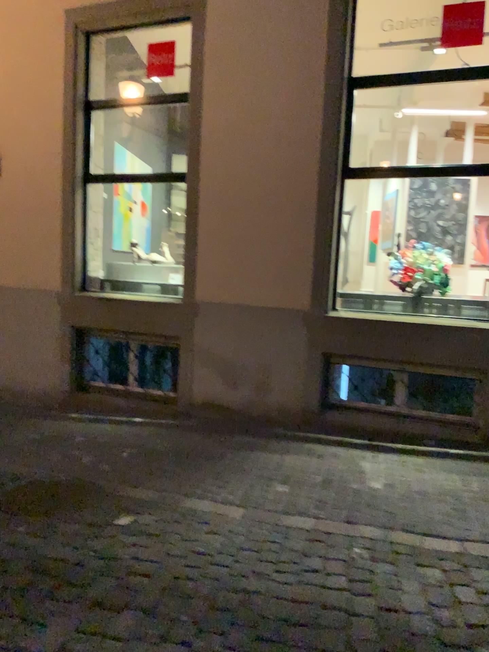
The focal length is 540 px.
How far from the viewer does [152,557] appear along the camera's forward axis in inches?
114

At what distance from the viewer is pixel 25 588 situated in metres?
2.60

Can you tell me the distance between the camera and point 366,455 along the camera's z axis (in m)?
4.53

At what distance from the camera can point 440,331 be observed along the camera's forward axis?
192 inches

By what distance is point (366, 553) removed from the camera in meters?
2.98

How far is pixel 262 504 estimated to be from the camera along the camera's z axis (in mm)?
3629

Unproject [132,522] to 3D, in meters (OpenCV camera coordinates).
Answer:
(-0.69, 1.27, 3.37)

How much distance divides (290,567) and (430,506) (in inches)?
49.3

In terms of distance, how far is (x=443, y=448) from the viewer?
4.70 meters

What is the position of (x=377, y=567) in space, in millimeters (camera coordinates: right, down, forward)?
(693, 1295, 2812)

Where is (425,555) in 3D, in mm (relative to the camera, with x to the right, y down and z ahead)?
(993, 1291, 2955)

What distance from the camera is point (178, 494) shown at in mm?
3828

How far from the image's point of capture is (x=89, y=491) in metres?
3.93

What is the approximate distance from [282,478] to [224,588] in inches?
60.4

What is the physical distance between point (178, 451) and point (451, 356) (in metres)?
2.60
